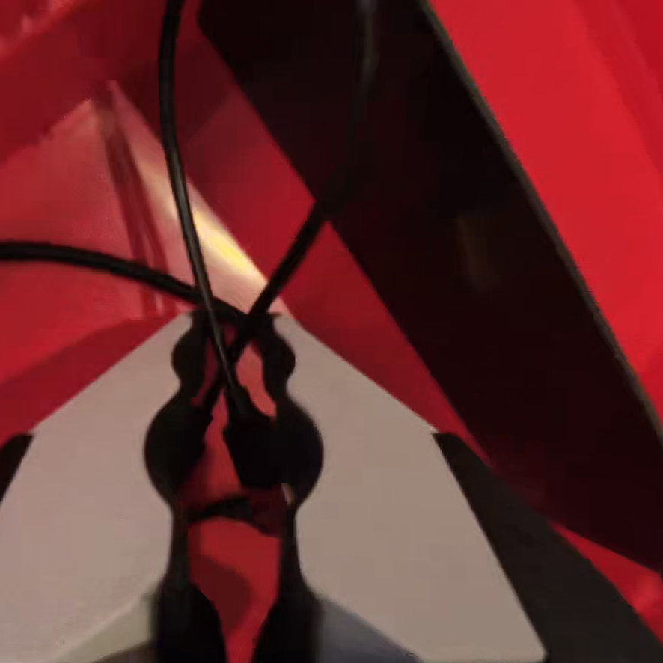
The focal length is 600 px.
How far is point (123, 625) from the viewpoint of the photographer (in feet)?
0.21

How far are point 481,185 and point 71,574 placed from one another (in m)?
0.10

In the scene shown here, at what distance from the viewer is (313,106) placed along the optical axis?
0.475 ft

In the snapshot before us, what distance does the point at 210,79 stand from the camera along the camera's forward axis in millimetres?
162

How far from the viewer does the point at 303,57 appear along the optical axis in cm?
13.5

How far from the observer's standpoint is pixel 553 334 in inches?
5.38

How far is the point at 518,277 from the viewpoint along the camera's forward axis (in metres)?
0.13

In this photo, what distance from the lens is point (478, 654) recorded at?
0.07m

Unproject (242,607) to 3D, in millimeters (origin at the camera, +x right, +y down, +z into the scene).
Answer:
(-27, 83, 172)

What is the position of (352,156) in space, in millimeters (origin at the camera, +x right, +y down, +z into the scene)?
(3, -35, 128)

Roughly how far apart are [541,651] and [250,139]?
14.1 cm

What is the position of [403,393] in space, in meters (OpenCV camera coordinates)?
(0.012, 0.011, 0.107)

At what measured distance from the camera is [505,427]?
0.603 ft

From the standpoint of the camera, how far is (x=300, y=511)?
0.263ft
